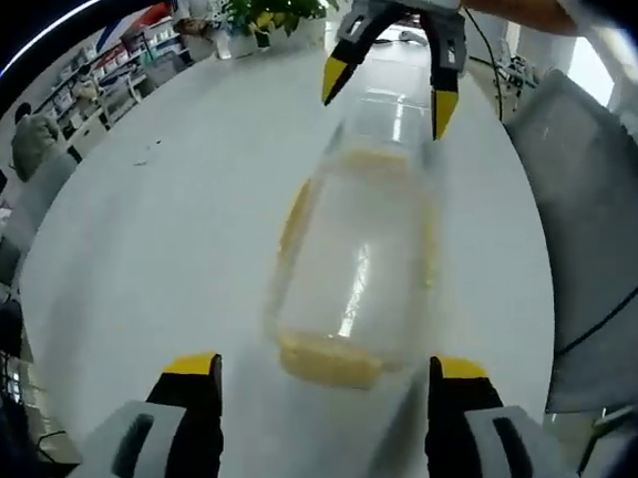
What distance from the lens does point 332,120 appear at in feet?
0.941

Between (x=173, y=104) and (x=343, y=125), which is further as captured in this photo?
(x=173, y=104)

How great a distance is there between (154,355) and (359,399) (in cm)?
17.2

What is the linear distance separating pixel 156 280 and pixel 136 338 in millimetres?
62

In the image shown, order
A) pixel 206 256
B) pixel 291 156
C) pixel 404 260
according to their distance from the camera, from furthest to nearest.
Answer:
pixel 291 156 > pixel 206 256 > pixel 404 260

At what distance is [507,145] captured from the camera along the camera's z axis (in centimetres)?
24.7

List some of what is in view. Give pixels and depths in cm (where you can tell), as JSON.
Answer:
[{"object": "clear plastic container", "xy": [354, 252]}, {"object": "lid", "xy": [383, 120], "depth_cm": 28.0}, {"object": "white table", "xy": [144, 252], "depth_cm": 20.6}]

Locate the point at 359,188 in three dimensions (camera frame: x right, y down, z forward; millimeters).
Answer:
(38, -47, 215)

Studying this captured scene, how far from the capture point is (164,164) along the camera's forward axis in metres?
0.293

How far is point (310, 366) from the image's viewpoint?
0.456 ft

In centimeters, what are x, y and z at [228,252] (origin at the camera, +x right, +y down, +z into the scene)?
(-7.8, 1.1, 19.2)

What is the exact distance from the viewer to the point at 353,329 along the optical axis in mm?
150

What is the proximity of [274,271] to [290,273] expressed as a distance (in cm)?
1.4

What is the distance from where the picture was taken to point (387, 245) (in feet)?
0.593

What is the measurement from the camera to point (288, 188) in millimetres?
224

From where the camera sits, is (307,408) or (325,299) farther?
(325,299)

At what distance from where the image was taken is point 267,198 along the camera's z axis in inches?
8.67

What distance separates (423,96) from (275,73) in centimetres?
34.1
